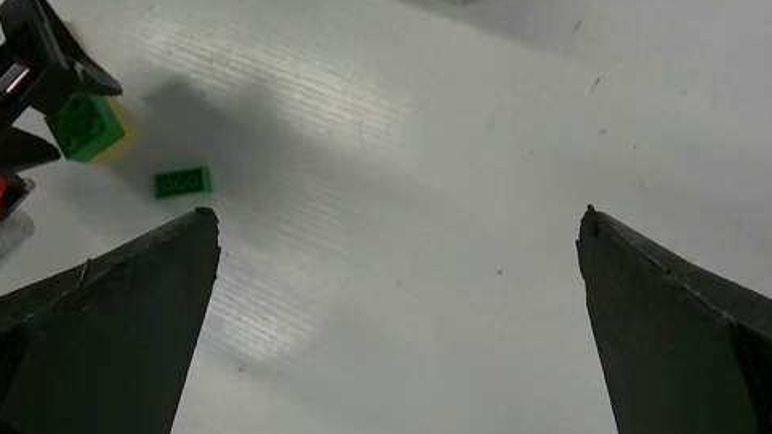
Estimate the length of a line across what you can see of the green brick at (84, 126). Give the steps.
Real span ≈ 3.5 cm
Edge pixels: (58, 142), (112, 110)
Span in pixels = √((112 − 58)² + (142 − 110)²) = 63 px
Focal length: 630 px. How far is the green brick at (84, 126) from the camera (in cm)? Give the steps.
Distance from the camera = focal length × real span ÷ span in pixels = 630 × 3.5 ÷ 63 = 35.0 cm
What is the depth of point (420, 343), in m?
0.360
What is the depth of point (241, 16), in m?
0.401
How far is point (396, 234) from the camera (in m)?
0.370
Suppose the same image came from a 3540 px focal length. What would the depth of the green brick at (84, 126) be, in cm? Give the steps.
Distance from the camera = focal length × real span ÷ span in pixels = 3540 × 3.5 ÷ 63 = 196.7 cm
